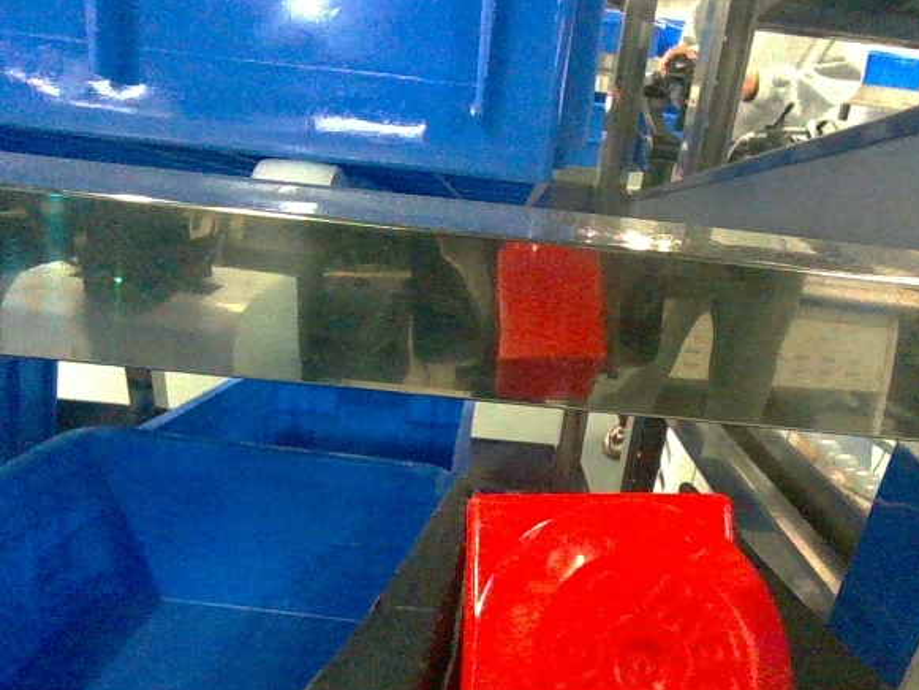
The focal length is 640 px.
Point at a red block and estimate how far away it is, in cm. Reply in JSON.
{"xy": [620, 610], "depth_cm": 6.3}
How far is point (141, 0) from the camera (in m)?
0.165
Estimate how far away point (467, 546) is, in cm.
7.1
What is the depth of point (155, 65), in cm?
16.9
